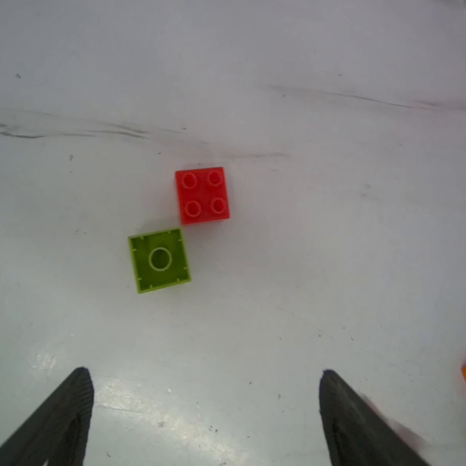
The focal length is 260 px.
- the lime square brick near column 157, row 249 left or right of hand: Left.
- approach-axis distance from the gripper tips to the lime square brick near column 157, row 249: 7.4 cm.
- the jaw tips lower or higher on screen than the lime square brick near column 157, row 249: Lower.
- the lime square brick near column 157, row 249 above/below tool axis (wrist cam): 0.9 cm up.
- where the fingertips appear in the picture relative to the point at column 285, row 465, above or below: Above.
